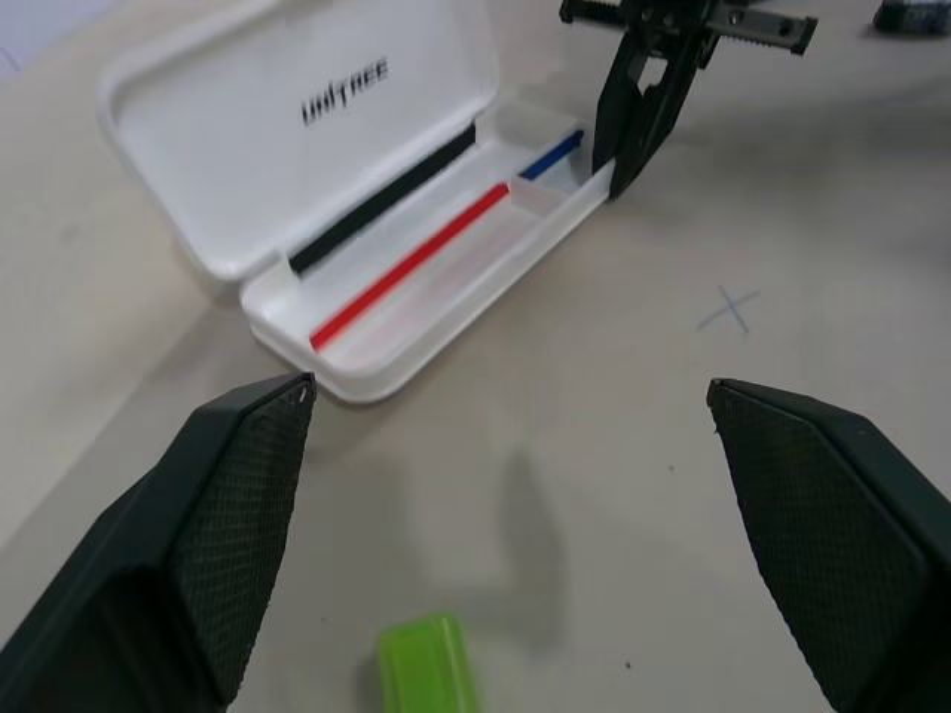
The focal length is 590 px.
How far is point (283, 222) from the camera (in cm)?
26.2
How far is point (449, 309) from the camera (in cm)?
22.6
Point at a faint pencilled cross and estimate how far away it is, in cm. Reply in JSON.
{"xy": [731, 308], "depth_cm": 21.9}
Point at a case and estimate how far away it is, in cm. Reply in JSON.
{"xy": [329, 222], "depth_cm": 27.2}
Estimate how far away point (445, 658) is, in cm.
15.7
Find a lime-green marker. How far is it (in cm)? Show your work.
Pixel: (421, 654)
Edge pixels: (383, 675), (466, 662)
Size in pixels = √((466 − 383)² + (675 − 662)²) = 84 px
Real size ≈ 2.3 cm
Depth = focal length × real size / size in pixels = 590 × 2.3 / 84 = 16.2 cm
